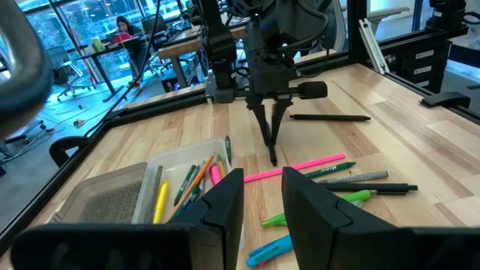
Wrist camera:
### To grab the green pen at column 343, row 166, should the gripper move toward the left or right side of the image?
right

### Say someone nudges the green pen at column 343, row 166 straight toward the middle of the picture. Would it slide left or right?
left

